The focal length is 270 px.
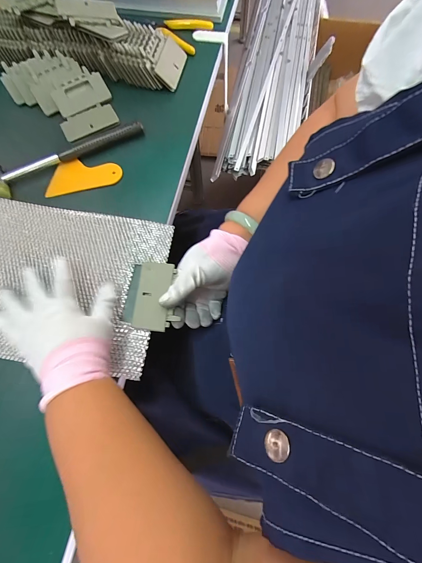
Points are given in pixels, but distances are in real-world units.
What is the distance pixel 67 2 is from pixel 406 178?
53.4 centimetres

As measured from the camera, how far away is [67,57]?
0.42 m

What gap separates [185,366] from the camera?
38.2cm

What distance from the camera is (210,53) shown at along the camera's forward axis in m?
0.48

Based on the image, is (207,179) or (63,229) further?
(207,179)

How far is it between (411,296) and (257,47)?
0.80m

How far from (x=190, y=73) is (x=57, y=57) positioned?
0.21 m

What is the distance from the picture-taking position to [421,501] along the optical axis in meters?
0.10

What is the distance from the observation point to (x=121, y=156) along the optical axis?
419 millimetres

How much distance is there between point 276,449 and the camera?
0.14 m

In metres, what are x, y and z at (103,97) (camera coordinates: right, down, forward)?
(-0.176, -0.301, 0.434)

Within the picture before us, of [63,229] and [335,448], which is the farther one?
[63,229]

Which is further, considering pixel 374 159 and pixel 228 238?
pixel 228 238

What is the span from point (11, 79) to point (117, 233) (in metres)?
0.32

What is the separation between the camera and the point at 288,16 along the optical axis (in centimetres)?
68.8

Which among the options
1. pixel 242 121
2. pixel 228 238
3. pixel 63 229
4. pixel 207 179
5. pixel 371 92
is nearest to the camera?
pixel 371 92

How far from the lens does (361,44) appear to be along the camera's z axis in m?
0.84

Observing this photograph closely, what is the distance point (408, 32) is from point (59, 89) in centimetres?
46.0

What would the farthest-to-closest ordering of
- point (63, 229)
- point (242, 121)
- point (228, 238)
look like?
point (242, 121), point (63, 229), point (228, 238)

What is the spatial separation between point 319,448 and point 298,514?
0.04m

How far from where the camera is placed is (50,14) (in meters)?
0.41

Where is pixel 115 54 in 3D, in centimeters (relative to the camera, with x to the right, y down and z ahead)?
(-14.9, -35.2, 41.1)

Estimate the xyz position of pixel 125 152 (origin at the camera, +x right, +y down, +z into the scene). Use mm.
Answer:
(-136, -204, 418)
